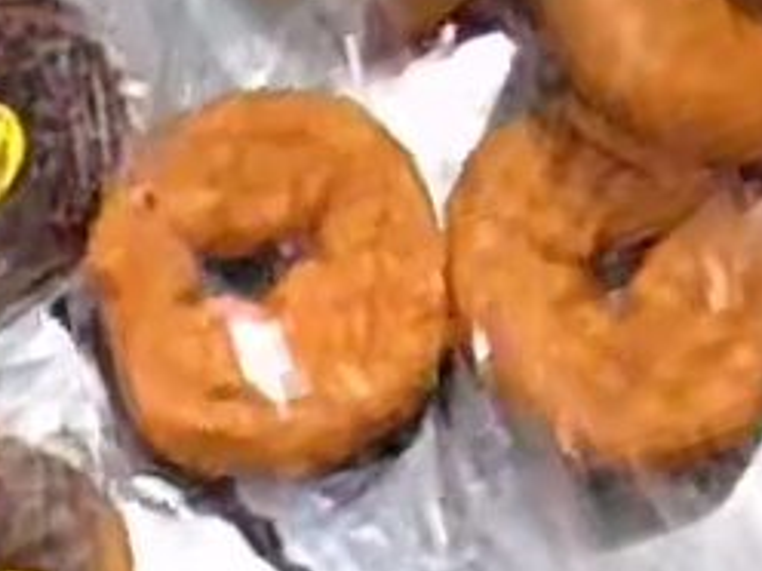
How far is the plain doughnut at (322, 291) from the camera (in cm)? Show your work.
Edges: (268, 89), (268, 479)
Real size ≈ 10.7 cm
Apparent size = 479 − 89 = 390 px
Focal length ≈ 2130 px
Distance = focal length × real size / apparent size = 2130 × 10.7 / 390 = 58.4 cm
